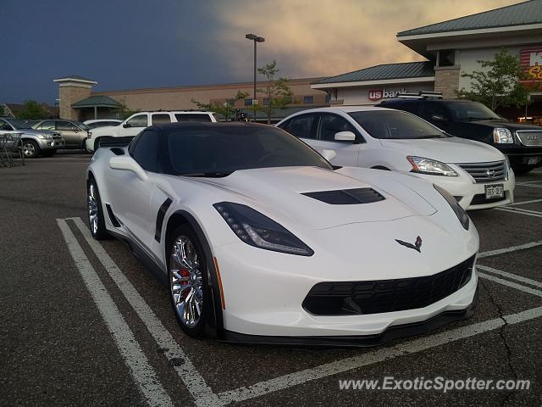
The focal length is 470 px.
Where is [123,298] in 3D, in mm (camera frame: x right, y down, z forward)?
(-1142, 730, 3629)

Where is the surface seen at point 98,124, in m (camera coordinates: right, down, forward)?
(-9.10, -4.18, 24.78)

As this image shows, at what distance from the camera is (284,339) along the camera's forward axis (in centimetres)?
238

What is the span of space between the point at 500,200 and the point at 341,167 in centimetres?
283

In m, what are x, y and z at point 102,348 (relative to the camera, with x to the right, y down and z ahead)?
(-1.01, 0.86, 2.80)

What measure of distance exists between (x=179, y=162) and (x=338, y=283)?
1.85 meters

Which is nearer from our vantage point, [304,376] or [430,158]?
[304,376]

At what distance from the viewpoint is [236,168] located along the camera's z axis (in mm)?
3662

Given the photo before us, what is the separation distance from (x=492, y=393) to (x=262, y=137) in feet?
8.70

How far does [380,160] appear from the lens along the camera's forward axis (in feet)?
20.0

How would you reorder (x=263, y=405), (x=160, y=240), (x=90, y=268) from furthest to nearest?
(x=90, y=268) → (x=160, y=240) → (x=263, y=405)

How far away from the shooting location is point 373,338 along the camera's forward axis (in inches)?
92.7

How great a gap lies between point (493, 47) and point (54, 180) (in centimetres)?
2273

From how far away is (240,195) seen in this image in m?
2.94

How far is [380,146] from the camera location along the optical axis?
244 inches

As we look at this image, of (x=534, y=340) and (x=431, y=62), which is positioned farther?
(x=431, y=62)

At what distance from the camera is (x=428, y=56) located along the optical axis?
2931 centimetres

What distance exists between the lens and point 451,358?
104 inches

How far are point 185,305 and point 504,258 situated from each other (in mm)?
3282

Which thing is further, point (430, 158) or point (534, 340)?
point (430, 158)

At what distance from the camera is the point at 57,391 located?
7.68ft

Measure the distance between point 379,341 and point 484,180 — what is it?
421 centimetres

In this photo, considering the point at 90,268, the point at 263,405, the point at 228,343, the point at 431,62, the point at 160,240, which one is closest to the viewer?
the point at 263,405
